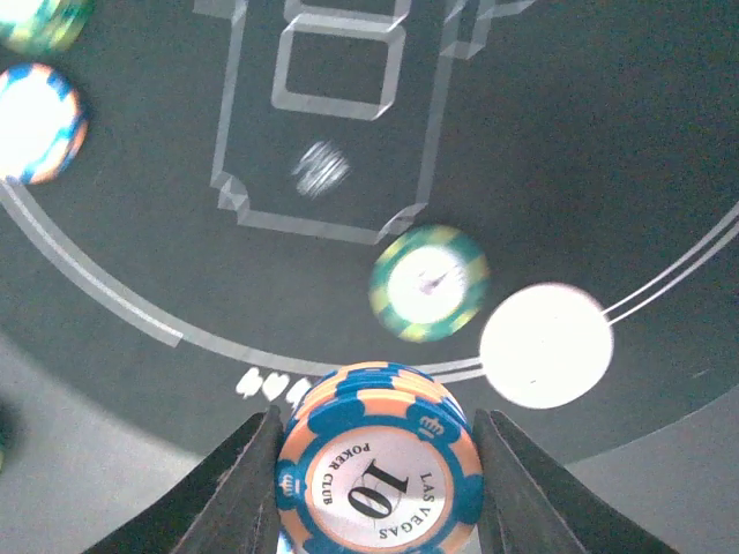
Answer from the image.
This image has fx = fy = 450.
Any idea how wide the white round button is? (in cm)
5.3 centimetres.
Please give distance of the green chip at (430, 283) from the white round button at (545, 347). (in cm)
5.4 centimetres.
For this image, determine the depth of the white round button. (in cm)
17.5 centimetres.
